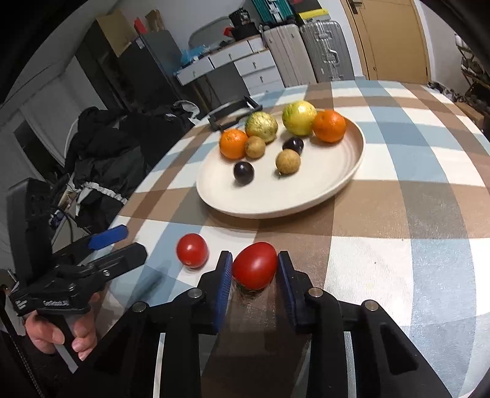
Q: Give the depth of the plate @ (327, 167) relative to the camera. Give it in inches. Format: JSON
A: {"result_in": 7.1}
Q: How wide should I open the fingers to get around the tan round fruit @ (256, 145)? Give it in inches. Format: JSON
A: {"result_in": 1.0}
